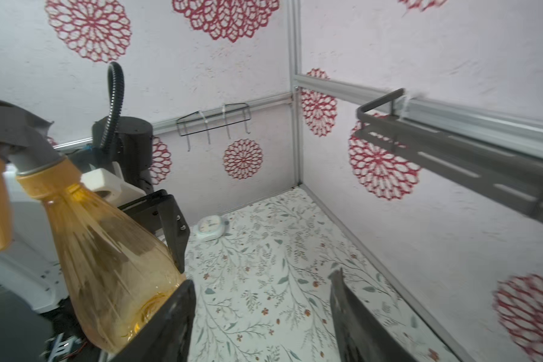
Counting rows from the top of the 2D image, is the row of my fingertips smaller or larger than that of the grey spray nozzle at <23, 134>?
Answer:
The row number is larger for the fingertips.
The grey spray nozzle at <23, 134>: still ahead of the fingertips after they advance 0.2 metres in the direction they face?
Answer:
No.
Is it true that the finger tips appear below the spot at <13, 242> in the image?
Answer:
Yes.
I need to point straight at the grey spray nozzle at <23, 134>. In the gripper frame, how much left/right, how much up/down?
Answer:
Move the gripper 0.155 metres left and 0.053 metres up.
